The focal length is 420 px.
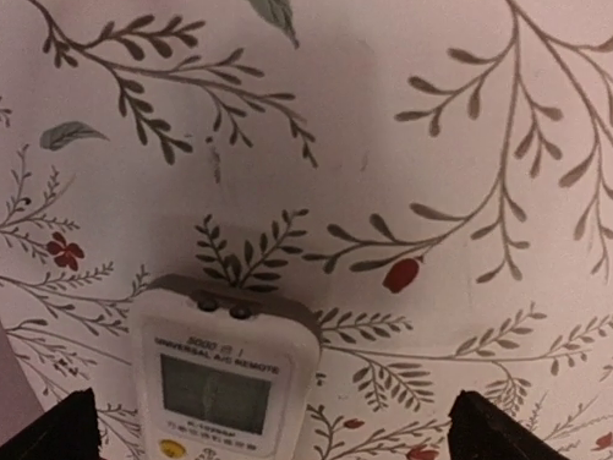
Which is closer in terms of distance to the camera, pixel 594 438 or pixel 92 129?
pixel 92 129

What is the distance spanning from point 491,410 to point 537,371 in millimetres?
47

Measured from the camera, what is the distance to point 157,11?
0.09 meters

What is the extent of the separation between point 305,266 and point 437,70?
5.9 cm

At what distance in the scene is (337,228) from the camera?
105mm

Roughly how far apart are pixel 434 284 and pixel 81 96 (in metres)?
0.11

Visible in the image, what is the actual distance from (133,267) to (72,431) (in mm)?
54

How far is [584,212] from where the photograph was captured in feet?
0.31

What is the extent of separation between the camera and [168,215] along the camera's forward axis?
0.11 m

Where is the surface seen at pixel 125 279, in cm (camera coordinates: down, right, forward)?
(1.6, -5.6, 12.1)

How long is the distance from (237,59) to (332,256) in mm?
54

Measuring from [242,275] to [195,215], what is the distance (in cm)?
2.1

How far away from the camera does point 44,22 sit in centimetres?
9.0

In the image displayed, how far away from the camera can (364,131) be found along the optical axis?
0.09m

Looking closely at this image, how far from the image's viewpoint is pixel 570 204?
94mm

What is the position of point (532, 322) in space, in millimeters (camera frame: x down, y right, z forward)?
(28, 67, 110)

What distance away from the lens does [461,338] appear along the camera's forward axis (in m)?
0.11

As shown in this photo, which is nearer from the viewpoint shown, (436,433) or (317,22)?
(317,22)

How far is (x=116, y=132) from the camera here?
10.1cm

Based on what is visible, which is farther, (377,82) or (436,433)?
(436,433)

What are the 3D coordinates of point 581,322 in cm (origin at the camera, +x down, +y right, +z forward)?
(2.9, 8.5, 10.8)
